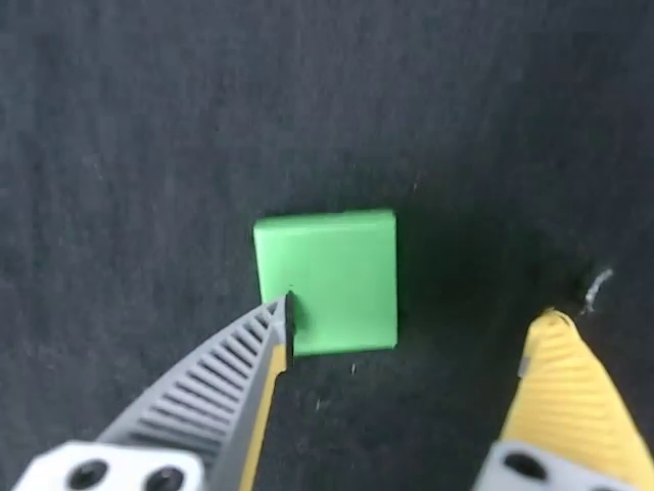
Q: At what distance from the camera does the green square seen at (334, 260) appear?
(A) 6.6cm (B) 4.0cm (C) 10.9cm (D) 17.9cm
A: C
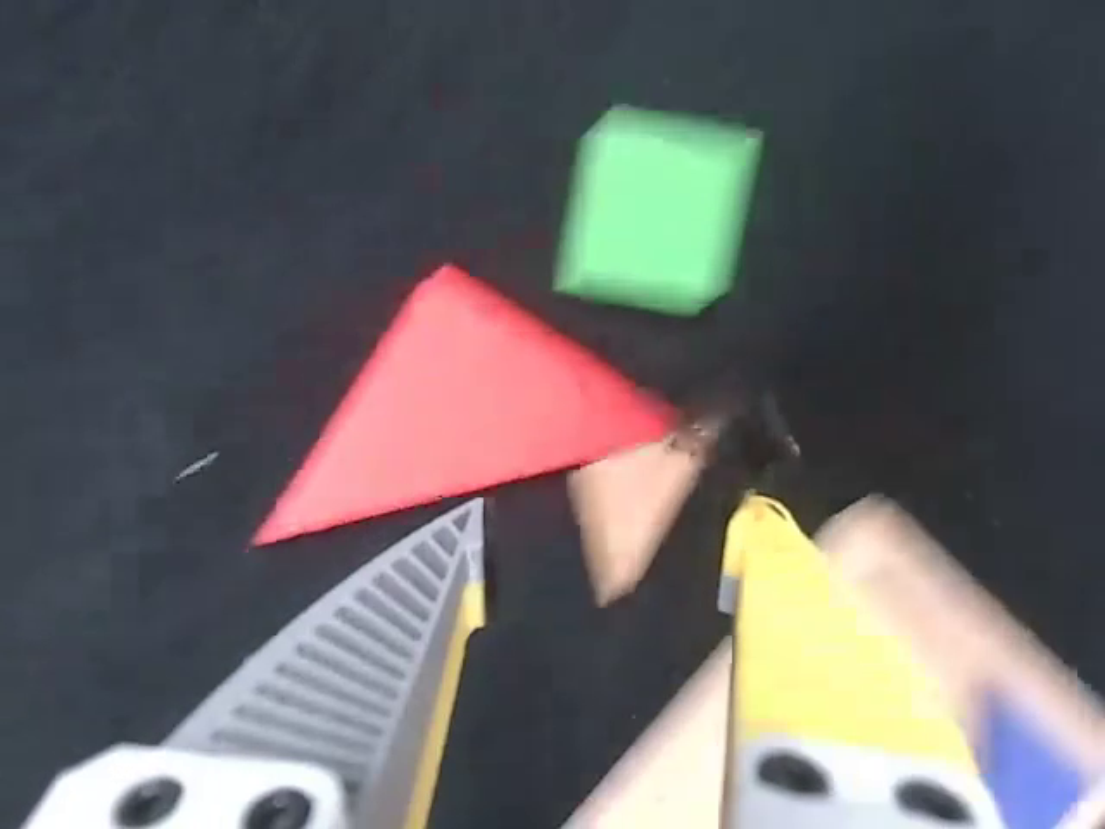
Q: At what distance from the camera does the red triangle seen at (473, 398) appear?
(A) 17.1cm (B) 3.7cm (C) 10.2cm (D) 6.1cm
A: A
